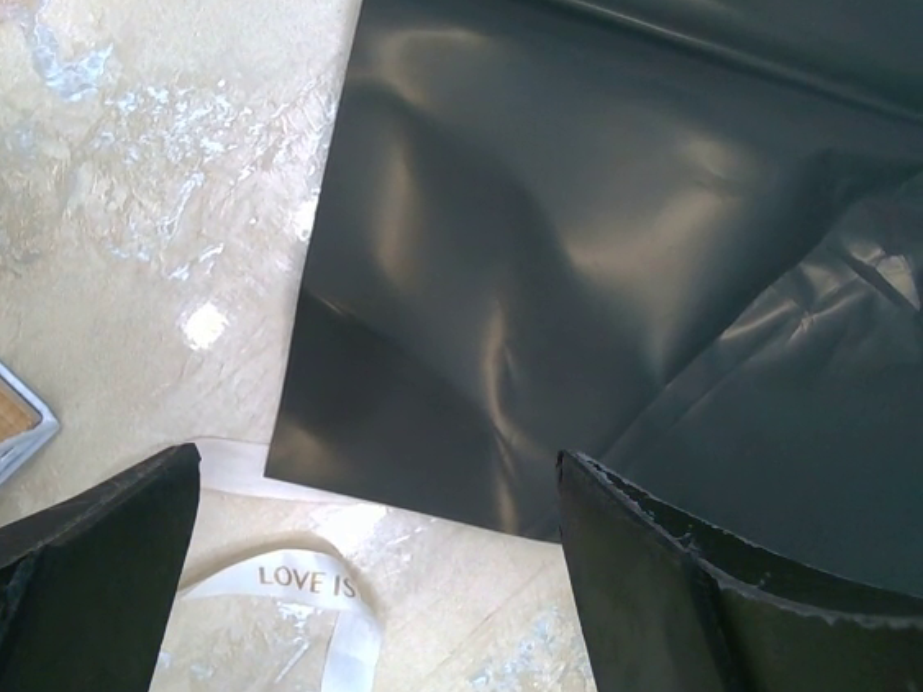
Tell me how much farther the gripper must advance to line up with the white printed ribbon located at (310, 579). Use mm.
41mm more.
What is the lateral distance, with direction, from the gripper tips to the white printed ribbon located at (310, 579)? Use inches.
Close to 1.5in to the left.
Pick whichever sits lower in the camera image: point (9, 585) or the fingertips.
Point (9, 585) is lower in the camera image.
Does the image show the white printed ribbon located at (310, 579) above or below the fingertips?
The white printed ribbon located at (310, 579) appears below the fingertips in the image.
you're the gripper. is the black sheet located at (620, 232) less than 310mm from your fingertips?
Yes
